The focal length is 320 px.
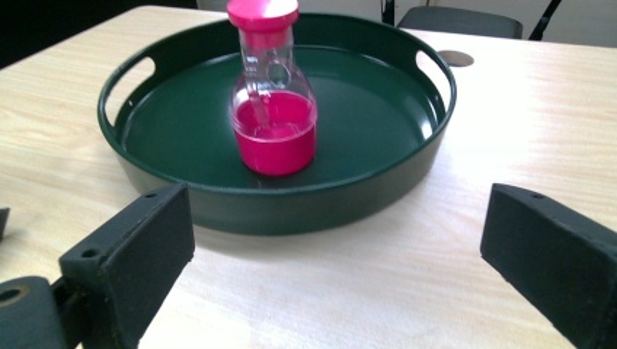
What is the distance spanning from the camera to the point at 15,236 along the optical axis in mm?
218

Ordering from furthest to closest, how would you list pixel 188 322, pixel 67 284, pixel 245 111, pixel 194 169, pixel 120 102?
1. pixel 120 102
2. pixel 194 169
3. pixel 245 111
4. pixel 188 322
5. pixel 67 284

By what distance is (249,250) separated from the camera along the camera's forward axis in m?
0.20

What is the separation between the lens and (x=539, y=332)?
0.544 feet

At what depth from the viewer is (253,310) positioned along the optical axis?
0.18 metres

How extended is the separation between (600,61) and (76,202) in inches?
22.36

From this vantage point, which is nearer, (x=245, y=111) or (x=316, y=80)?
(x=245, y=111)

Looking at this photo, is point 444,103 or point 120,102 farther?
point 120,102

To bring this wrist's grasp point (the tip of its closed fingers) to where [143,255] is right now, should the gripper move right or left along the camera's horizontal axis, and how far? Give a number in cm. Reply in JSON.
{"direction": "left", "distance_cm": 4.4}

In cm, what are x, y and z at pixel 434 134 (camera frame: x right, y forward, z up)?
(8.6, 21.2, 2.8)

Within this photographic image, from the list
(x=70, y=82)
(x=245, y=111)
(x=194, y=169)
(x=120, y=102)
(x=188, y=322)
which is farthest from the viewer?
(x=70, y=82)

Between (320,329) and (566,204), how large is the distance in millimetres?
198

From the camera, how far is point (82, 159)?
27.4cm

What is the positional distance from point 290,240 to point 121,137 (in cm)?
18.9

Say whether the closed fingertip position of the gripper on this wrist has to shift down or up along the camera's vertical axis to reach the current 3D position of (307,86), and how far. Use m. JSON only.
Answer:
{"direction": "up", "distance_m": 0.071}

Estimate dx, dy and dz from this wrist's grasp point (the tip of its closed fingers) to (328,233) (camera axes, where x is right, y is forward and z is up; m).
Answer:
(0.005, 0.100, -0.031)

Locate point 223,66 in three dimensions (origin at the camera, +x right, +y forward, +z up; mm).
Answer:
(-103, 388, 135)

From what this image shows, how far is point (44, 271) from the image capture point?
0.20m

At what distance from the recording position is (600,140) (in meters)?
0.28

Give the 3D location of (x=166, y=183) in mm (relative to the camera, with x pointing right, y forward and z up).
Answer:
(-85, 191, -5)

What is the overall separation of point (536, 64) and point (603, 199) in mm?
222

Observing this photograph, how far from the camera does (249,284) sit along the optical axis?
0.618 ft

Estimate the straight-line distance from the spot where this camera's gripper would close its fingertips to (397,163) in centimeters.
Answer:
9.6

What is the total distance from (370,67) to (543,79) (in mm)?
194

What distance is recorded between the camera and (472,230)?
0.21 m

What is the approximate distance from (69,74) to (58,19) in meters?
0.78

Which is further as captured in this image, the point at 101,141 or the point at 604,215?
the point at 101,141
